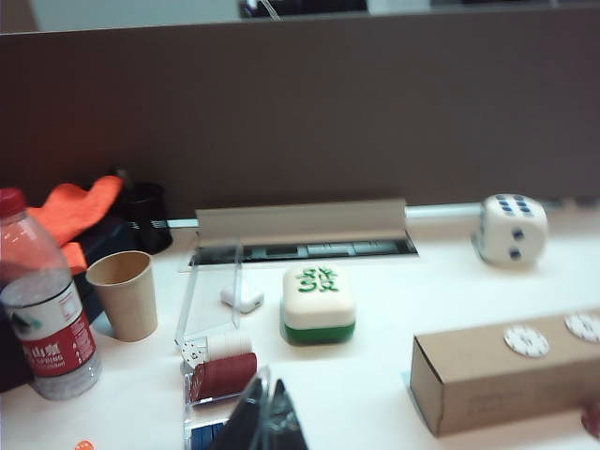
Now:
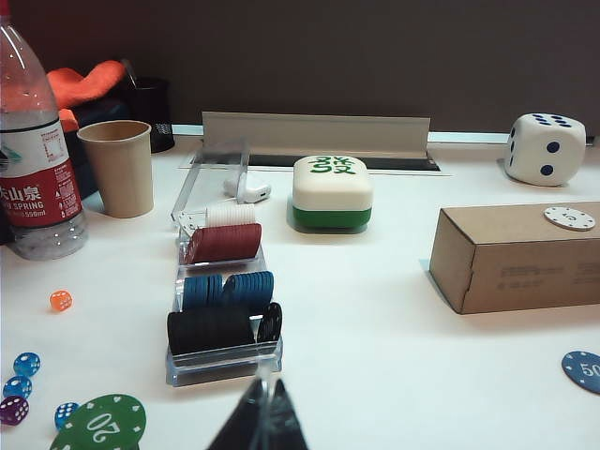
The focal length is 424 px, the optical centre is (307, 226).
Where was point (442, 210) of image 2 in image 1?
[415, 337]
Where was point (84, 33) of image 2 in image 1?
[83, 149]
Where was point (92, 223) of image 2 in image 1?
[103, 351]
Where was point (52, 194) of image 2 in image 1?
[70, 346]
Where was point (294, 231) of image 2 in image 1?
[287, 344]
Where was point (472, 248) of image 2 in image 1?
[441, 386]
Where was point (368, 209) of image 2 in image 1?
[353, 323]
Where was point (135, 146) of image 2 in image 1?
[140, 283]
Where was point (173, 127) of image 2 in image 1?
[169, 221]
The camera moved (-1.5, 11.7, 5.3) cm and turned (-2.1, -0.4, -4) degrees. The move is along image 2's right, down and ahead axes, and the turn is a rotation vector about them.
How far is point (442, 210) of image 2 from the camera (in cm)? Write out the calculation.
Same point in image 1: (415, 337)
Lens distortion: small
Corrected for the turn = (415, 337) rotated by (2.1, 0.4, 4) degrees = (410, 328)
Disparity in y = 328 - 210 = 118 px
Pixels from centre = 328 - 226 = 102 px
Depth = (focal length * move down - pixels from centre * move ahead) / disparity = (424 * 11.7 - 102 * 5.3) / 118 = (4960.8 - 540.6) / 118 = 4420.2 / 118 = 37.5 cm
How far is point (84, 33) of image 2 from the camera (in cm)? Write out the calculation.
Same point in image 1: (83, 149)
Lens distortion: small
Corrected for the turn = (83, 149) rotated by (2.1, 0.4, 4) degrees = (91, 118)
Disparity in y = 118 - 33 = 85 px
Pixels from centre = 118 - 226 = -108 px
Depth = (focal length * move down - pixels from centre * move ahead) / disparity = (424 * 11.7 - (-108) * 5.3) / 85 = (4960.8 - (-572.4)) / 85 = 5533.2 / 85 = 65.1 cm
